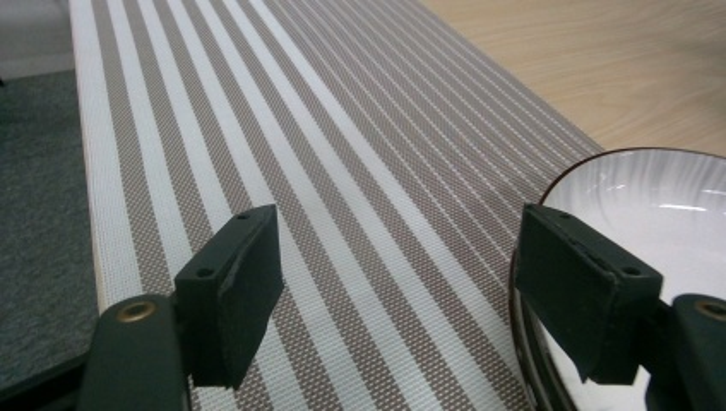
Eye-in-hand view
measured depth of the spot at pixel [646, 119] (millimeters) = 286
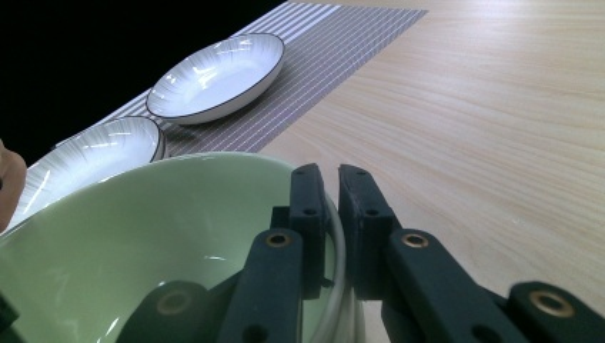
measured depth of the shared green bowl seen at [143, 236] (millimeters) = 173
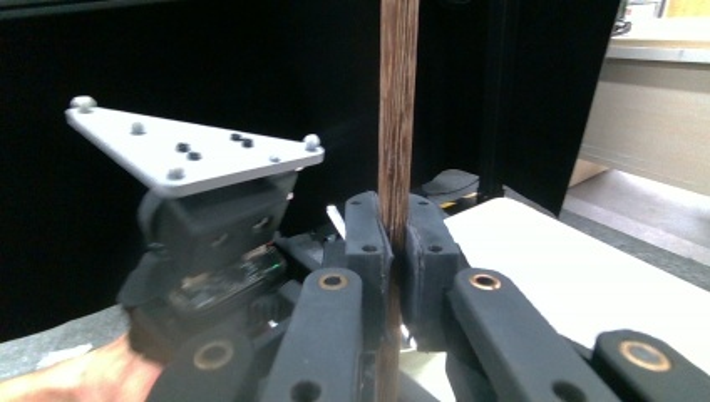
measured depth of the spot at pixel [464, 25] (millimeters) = 1484
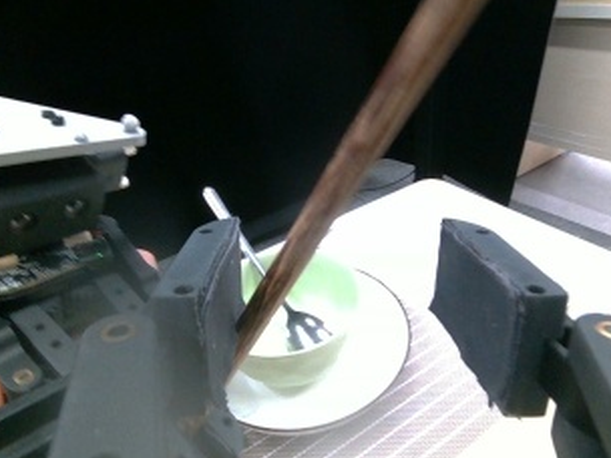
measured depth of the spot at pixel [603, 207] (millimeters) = 1636
